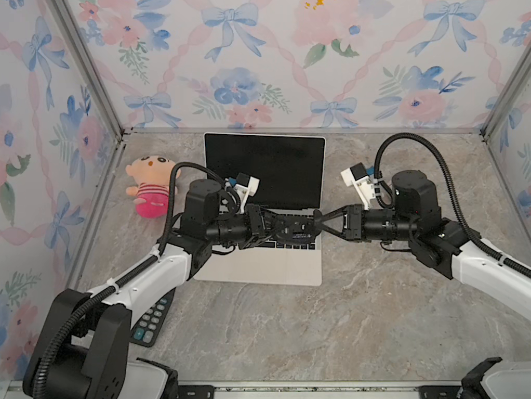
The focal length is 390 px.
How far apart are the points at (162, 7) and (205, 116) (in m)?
0.360
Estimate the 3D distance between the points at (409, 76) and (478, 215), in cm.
42.8
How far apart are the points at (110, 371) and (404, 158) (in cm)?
95.3
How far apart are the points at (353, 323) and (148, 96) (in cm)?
84.8
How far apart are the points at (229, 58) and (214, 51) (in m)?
0.045
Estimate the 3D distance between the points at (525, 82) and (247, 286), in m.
0.933
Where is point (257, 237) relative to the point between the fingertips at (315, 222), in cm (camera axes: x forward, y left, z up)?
-2.1, 11.0, -2.6
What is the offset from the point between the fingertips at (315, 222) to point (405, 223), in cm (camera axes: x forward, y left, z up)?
-8.9, -14.7, 1.0
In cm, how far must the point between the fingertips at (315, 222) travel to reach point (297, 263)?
22.8
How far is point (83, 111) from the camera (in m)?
1.080
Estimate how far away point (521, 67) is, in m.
1.055
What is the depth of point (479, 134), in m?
1.253
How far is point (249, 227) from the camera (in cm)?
73.5
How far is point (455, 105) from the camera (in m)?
1.199
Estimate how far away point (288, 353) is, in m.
0.818
